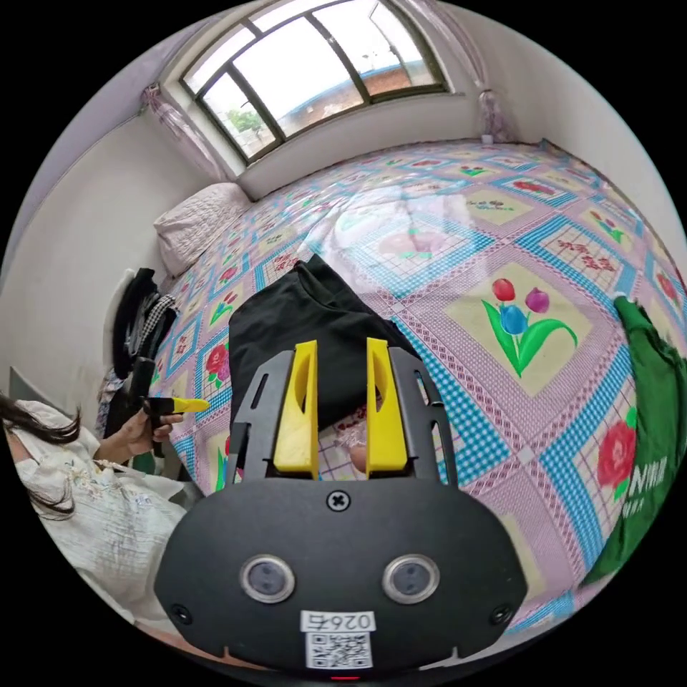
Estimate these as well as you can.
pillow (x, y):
(197,225)
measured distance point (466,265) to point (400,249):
0.153m
